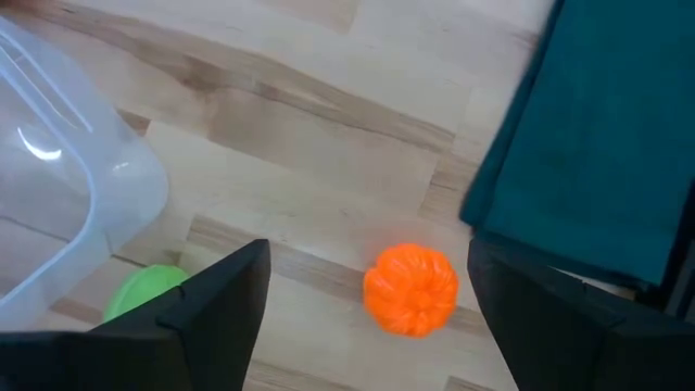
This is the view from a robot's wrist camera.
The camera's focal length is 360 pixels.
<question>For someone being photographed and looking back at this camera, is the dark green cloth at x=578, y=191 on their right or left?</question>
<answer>left</answer>
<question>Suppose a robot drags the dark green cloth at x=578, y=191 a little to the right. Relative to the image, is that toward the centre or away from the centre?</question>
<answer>away from the centre</answer>
